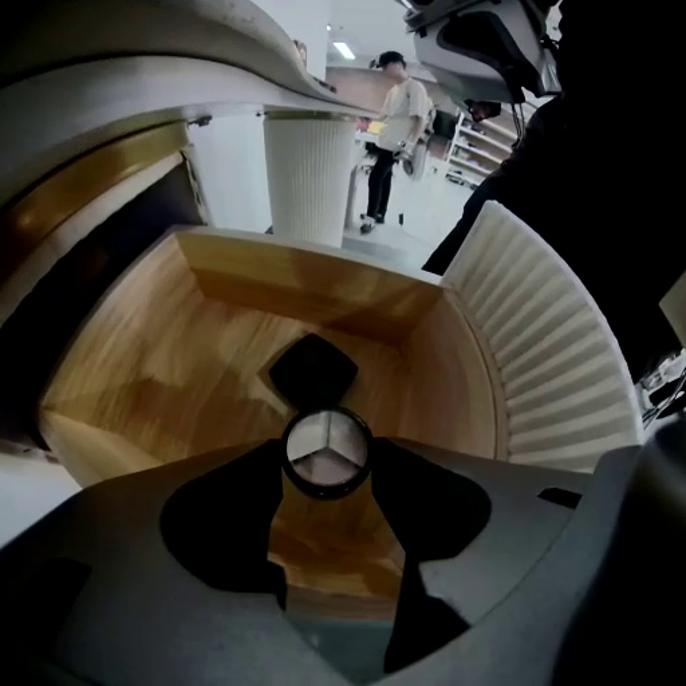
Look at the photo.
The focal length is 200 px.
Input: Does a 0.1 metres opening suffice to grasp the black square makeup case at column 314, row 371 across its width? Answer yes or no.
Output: yes
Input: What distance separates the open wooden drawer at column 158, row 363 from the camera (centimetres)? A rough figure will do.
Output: 19 centimetres or so.
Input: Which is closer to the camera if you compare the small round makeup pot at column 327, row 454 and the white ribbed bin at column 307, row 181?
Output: The closer one is the small round makeup pot.
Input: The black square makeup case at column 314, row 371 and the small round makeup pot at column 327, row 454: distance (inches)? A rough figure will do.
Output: They're about 4 inches apart.
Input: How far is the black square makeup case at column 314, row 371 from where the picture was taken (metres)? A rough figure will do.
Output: Somewhere near 0.19 metres.
